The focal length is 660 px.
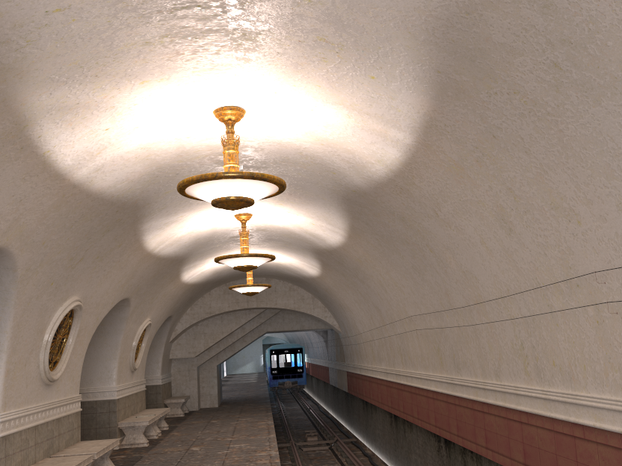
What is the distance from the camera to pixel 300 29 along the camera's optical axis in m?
4.72

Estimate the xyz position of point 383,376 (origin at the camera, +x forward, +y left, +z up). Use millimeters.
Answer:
(14577, -1600, -3193)

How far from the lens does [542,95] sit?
13.6ft

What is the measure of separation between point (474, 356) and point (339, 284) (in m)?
7.31

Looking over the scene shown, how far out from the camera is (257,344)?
57533 millimetres

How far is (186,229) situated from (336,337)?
44.2 feet

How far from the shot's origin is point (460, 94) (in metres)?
4.76

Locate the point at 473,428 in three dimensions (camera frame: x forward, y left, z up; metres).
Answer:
(8.40, -2.09, -2.52)

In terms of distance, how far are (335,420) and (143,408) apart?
1072cm

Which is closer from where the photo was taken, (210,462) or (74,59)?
(74,59)

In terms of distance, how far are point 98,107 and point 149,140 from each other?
3.80ft

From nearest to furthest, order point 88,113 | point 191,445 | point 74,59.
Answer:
point 74,59 < point 88,113 < point 191,445

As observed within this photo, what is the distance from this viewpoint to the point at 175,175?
26.4 feet

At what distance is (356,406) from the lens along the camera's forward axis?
1973 cm

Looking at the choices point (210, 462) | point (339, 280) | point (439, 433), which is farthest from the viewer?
point (339, 280)

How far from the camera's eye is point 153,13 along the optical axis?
442cm

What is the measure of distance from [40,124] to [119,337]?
8775 mm

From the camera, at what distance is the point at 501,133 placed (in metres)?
4.84

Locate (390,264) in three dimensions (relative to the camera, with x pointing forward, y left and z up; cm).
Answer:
(1027, -124, -49)

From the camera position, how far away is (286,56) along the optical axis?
5160 mm

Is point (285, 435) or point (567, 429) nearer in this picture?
point (567, 429)

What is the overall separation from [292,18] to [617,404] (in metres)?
3.68

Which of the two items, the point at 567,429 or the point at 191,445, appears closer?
the point at 567,429
